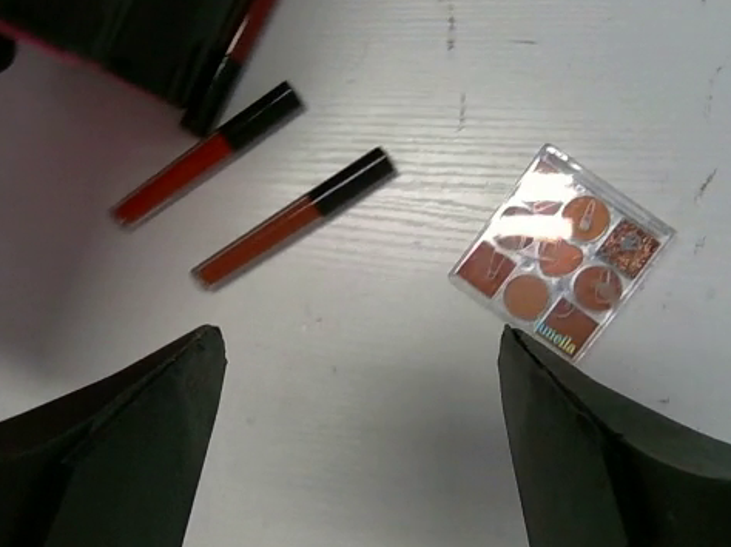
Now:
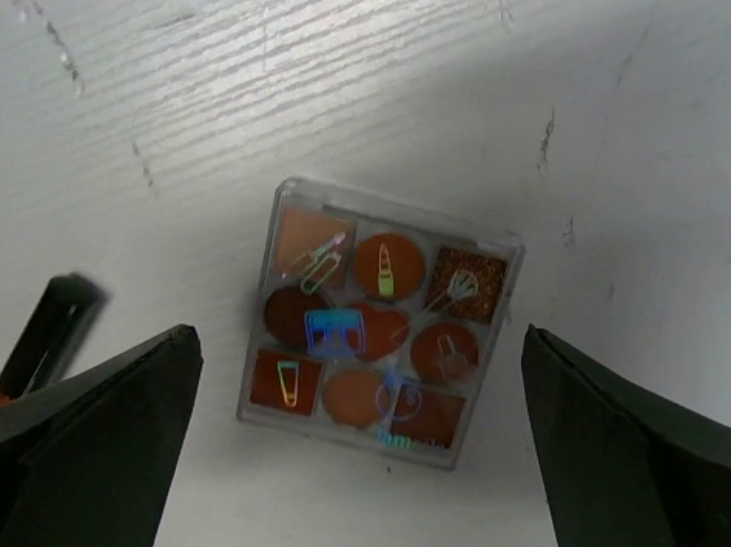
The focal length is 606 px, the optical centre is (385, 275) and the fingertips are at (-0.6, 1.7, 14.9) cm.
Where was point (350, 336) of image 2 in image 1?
[542, 253]
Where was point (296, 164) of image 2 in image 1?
[556, 141]
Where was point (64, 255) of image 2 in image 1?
[385, 139]
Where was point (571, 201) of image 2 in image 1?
[707, 225]
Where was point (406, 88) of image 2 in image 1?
[634, 126]
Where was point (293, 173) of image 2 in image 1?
[553, 144]
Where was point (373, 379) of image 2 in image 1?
[544, 287]
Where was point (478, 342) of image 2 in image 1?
[622, 288]
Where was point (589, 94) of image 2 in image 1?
out of view
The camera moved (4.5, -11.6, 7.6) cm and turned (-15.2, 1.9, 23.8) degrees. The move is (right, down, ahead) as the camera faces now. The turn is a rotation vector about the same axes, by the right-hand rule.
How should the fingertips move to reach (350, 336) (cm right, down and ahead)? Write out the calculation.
Same point in image 1: (542, 253)
Lens distortion: small
Without the rotation = (542, 253) rotated by (15.2, -1.9, -23.8) degrees = (472, 30)
Parallax in y = 30 - 336 = -306 px
Pixels from centre = 30 - 275 = -245 px
Depth = (focal length * move down - pixels from centre * move ahead) / parallax = (606 * (-11.6) - (-245) * 7.6) / (-306) = (-7029.6 - (-1862)) / (-306) = -5167.6 / (-306) = 16.9 cm
Right of the camera = (x - centre x) * depth / focal length = (350 - 385) * 16.9 / 606 = -1.0 cm
Down from the camera = (y - centre y) * depth / focal length = (336 - 275) * 16.9 / 606 = 1.7 cm
Offset = (right, down, depth) - fingertips = (-1.0, 1.7, 16.9) - (-0.6, 1.7, 14.9) = (-0.4, 0.0, 2.0) cm
If I closed now, would that point be between the fingertips? maybe
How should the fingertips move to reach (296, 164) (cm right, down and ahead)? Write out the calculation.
Same point in image 1: (556, 141)
Lens distortion: small
Without the rotation = (556, 141) rotated by (15.2, -1.9, -23.8) degrees = (442, -99)
Parallax in y = -99 - 164 = -263 px
Pixels from centre = -99 - 275 = -374 px
Depth = (focal length * move down - pixels from centre * move ahead) / parallax = (606 * (-11.6) - (-374) * 7.6) / (-263) = (-7029.6 - (-2842.4)) / (-263) = -4187.2 / (-263) = 15.9 cm
Right of the camera = (x - centre x) * depth / focal length = (296 - 385) * 15.9 / 606 = -2.3 cm
Down from the camera = (y - centre y) * depth / focal length = (164 - 275) * 15.9 / 606 = -2.9 cm
Offset = (right, down, depth) - fingertips = (-2.3, -2.9, 15.9) - (-0.6, 1.7, 14.9) = (-1.7, -4.6, 1.0) cm
If I closed now, would that point be between the fingertips? no
